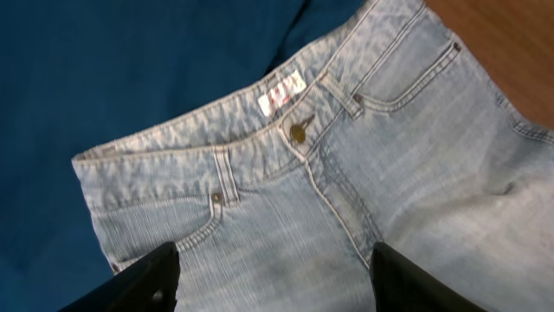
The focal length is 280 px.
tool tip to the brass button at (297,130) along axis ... 18cm.
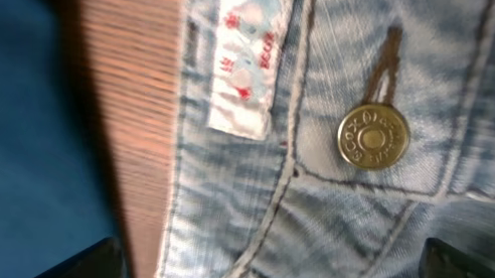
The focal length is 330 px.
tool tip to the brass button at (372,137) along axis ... 2cm.
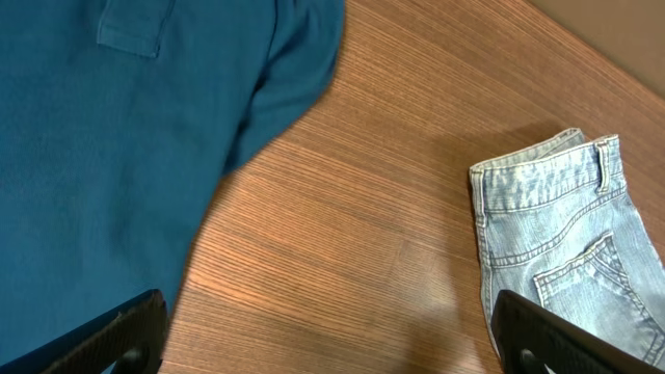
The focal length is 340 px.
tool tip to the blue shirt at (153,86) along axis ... 16cm.
